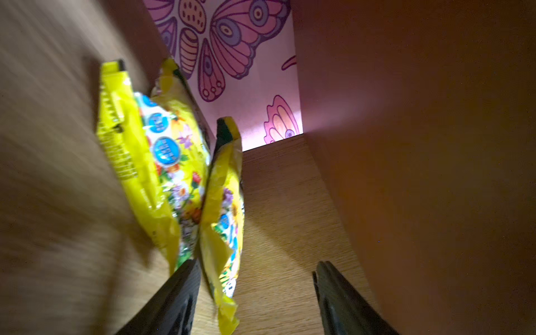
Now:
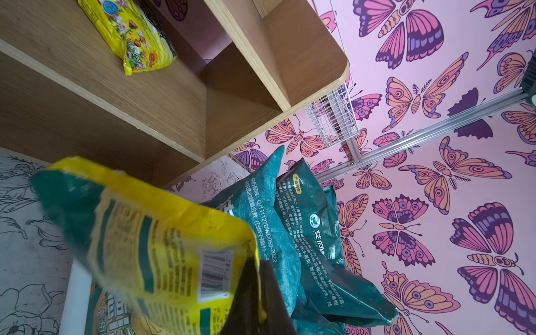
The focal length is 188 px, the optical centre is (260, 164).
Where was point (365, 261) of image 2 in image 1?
out of view
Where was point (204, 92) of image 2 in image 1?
hidden
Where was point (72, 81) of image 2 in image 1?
out of view
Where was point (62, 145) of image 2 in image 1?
out of view
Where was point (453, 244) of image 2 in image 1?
out of view
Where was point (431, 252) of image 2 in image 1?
out of view
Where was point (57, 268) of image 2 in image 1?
out of view
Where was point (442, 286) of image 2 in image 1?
out of view
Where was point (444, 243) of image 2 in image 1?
out of view
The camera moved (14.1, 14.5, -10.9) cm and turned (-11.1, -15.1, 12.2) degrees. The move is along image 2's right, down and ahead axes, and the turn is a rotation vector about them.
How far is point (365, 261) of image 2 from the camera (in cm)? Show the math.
Same point in image 1: out of view, so can't triangulate
Estimated depth: about 70.5 cm
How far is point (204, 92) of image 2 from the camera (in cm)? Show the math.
Same point in image 1: hidden, so can't triangulate
Estimated depth: about 37.6 cm
